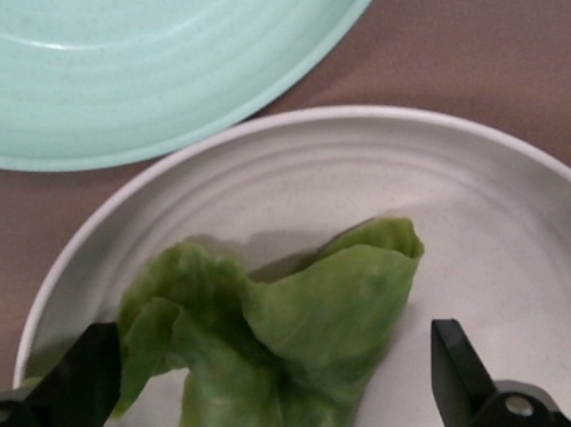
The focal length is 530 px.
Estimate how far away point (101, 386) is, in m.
0.136
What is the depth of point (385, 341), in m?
0.150
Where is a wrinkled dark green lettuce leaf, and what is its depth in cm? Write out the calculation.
Pixel: (283, 355)
Edge pixels: (122, 339), (388, 339)
Size in the image = 388 - 122 = 266 px
Actual size ≈ 7.4 cm
Distance = focal length × actual size / size in the image = 530 × 7.4 / 266 = 14.7 cm
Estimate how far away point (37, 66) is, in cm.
14.6
